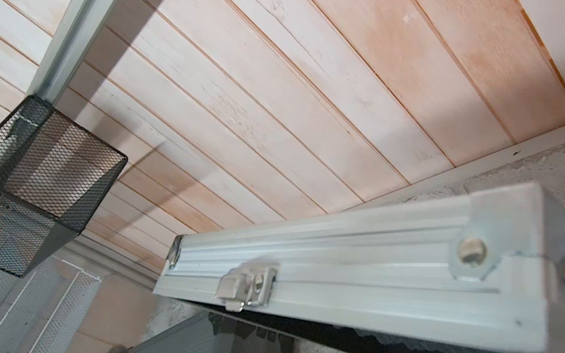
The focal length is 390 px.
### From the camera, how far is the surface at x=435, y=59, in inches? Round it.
14 in

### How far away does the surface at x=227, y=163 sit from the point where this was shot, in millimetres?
580 mm

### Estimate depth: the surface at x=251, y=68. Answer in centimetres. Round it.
44 cm

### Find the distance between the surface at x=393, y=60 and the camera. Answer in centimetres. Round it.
37 cm

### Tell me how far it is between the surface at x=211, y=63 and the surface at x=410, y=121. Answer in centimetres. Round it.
24 cm

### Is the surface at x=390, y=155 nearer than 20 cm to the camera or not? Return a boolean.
false

